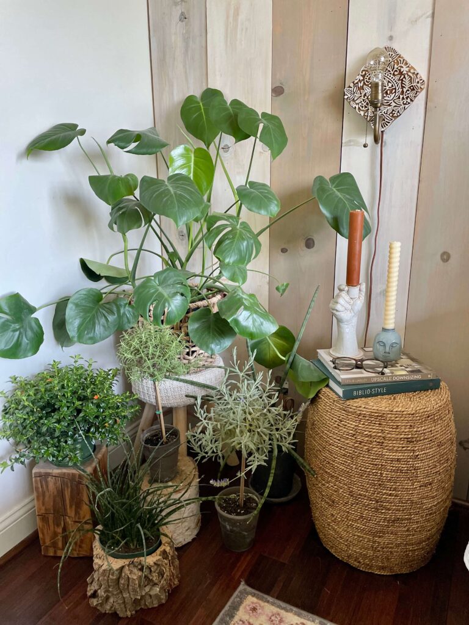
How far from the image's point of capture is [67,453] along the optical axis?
130cm

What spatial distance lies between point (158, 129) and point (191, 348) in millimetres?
942

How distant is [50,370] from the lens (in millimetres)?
1483

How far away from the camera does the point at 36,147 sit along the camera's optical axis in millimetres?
1322

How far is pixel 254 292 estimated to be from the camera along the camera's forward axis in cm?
185

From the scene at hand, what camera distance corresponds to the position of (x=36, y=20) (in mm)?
1350

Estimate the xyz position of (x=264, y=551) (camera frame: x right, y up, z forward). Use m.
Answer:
(0.09, -0.74, 1.44)

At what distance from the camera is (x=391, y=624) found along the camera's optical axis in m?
1.19

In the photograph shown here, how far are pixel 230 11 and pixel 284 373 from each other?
1.29 meters

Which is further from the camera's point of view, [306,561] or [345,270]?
[345,270]

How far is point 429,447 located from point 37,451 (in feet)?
3.46

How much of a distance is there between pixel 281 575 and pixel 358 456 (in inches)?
17.2

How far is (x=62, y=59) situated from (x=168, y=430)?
3.99 ft

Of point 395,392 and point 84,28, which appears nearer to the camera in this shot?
point 395,392

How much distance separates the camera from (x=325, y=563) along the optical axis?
1392 millimetres

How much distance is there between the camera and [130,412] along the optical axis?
1.45 metres

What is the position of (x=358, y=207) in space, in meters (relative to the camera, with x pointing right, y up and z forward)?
(0.38, 0.32, 1.43)

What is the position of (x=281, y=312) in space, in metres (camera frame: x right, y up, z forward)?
(0.18, 0.00, 1.81)

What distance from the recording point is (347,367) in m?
1.34

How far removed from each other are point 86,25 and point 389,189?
1129mm

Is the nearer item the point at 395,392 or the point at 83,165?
the point at 395,392
